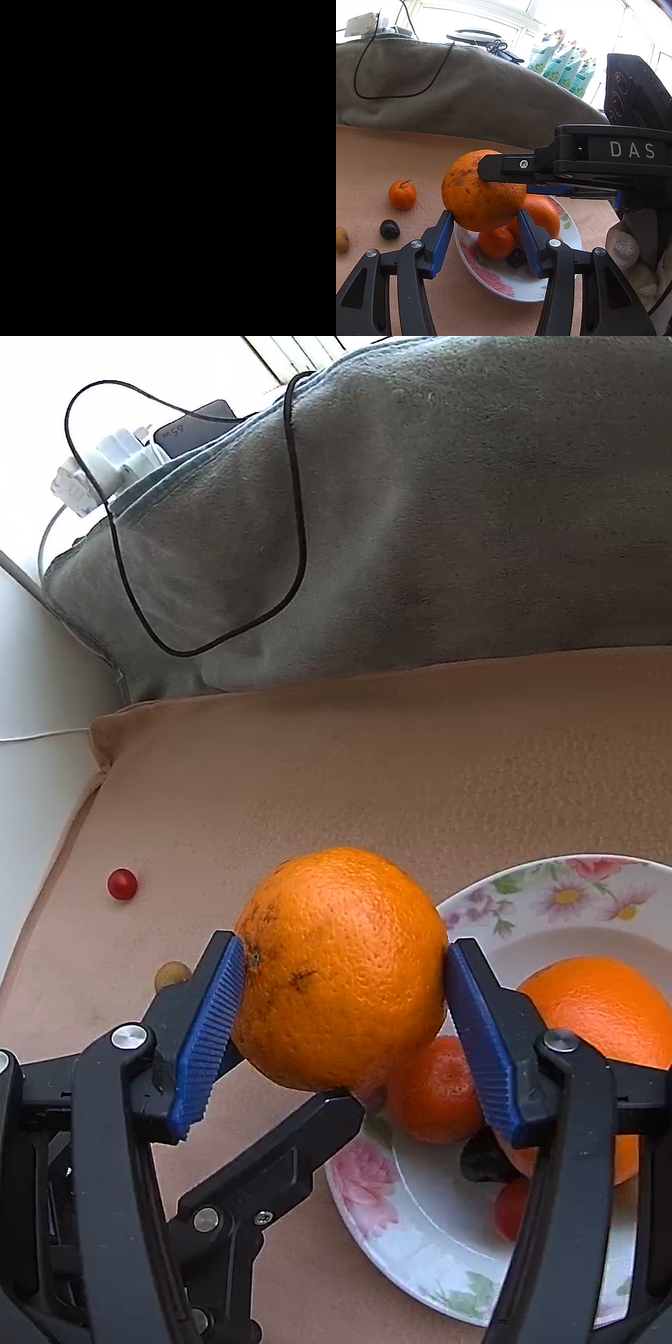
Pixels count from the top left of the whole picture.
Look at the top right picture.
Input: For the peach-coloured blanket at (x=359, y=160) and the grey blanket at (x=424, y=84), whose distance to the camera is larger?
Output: The grey blanket.
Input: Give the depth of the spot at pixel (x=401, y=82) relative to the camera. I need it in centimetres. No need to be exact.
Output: 20 centimetres.
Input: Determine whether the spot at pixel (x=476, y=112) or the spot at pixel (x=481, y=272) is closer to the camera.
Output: The spot at pixel (x=481, y=272).
